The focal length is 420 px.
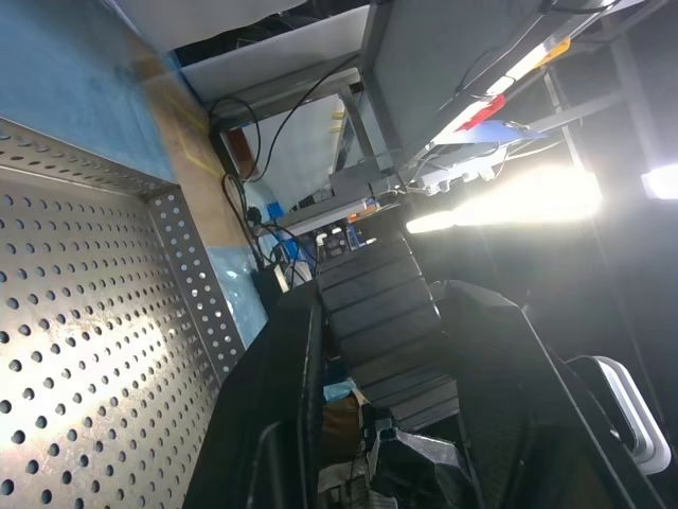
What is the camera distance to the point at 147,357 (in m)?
0.31

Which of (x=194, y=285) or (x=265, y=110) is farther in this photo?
(x=265, y=110)

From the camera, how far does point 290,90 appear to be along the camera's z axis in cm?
101.3

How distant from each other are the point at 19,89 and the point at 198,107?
0.68 m

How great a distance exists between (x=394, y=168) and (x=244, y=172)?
367 mm

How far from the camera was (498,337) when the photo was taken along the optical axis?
0.238ft

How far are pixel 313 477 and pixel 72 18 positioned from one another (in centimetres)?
49.9

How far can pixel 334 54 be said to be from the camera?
97.5 centimetres

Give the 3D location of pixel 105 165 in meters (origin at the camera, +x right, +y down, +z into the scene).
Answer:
(-0.164, -0.065, 0.293)

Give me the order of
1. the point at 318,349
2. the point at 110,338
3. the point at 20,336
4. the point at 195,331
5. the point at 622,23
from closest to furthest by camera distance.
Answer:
the point at 318,349
the point at 20,336
the point at 110,338
the point at 195,331
the point at 622,23

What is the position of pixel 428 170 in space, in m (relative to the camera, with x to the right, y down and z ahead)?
(0.227, -0.220, 1.048)

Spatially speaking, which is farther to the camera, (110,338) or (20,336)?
(110,338)

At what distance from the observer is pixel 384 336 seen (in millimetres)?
90

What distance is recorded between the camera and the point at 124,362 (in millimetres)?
280

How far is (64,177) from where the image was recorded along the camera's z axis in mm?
281

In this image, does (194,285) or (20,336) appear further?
(194,285)

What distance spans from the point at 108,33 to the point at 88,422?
46.8cm

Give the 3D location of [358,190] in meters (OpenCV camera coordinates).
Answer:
(0.050, -0.165, 1.027)

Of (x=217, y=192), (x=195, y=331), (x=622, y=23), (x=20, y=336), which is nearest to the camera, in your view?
(x=20, y=336)

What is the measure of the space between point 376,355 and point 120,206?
0.34 meters

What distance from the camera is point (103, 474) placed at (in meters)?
0.22

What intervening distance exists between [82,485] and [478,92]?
50.5cm

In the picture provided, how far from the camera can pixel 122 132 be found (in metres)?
0.42
